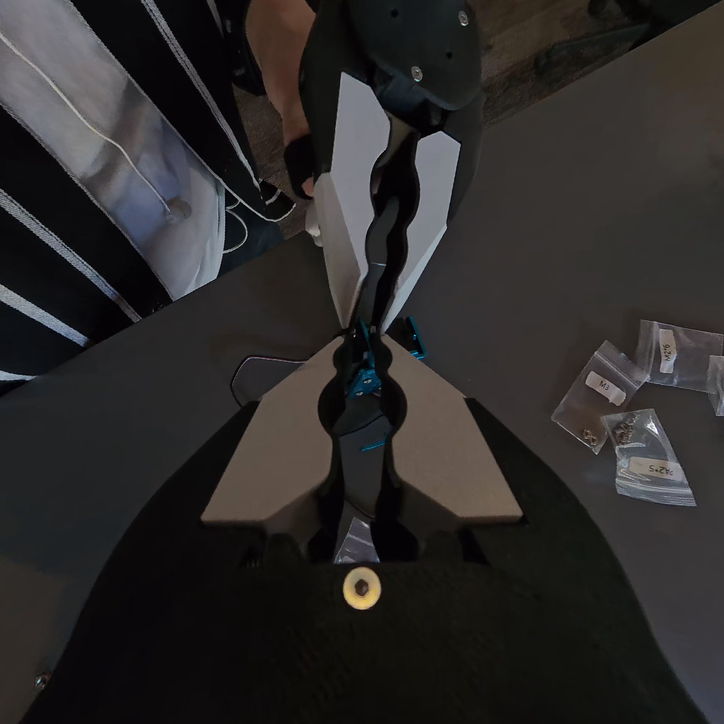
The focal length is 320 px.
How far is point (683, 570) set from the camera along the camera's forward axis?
0.202 meters

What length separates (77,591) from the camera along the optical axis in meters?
0.186

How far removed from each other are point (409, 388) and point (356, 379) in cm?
6.6

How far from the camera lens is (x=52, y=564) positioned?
0.613 ft

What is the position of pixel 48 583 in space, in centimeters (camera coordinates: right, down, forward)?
(-18.1, 12.8, 18.6)

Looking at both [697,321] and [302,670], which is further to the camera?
[697,321]

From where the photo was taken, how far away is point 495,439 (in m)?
0.081

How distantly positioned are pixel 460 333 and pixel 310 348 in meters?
0.099

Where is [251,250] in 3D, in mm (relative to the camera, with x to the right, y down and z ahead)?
(-141, -142, 413)

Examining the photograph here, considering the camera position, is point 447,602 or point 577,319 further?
point 577,319

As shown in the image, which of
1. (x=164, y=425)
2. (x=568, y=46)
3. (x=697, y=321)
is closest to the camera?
(x=164, y=425)

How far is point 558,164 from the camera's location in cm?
22.4

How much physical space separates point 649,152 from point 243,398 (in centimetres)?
33.0

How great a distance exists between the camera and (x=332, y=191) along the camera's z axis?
13.3cm

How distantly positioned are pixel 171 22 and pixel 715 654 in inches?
19.78

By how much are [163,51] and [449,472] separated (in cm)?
26.9

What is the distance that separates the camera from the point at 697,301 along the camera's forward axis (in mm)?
219

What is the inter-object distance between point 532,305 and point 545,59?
1803 mm

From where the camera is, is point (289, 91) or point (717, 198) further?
point (717, 198)

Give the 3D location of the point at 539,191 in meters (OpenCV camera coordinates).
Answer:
(0.123, -0.119, 0.222)

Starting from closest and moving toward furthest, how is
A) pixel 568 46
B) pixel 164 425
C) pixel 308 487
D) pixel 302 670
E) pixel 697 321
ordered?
pixel 302 670 < pixel 308 487 < pixel 164 425 < pixel 697 321 < pixel 568 46

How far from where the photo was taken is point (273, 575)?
5.1 centimetres

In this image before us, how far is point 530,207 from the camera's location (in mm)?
220
